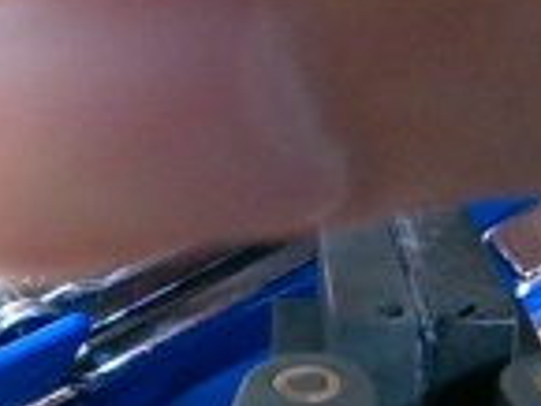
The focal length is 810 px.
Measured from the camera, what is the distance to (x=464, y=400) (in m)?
0.076

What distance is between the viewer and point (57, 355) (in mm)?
99

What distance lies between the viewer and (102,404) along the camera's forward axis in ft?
0.317

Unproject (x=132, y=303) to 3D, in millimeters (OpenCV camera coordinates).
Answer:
(-18, 13, 104)

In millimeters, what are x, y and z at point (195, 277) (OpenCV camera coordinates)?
(-9, 9, 98)

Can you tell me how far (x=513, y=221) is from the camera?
0.376 feet

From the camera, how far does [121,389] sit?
9.9 cm

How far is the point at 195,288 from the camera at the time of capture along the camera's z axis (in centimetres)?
9.7

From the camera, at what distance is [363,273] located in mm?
83

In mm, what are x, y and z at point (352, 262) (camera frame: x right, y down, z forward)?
(9, 6, 85)

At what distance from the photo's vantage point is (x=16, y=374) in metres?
0.098

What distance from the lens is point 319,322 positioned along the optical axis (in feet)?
0.278
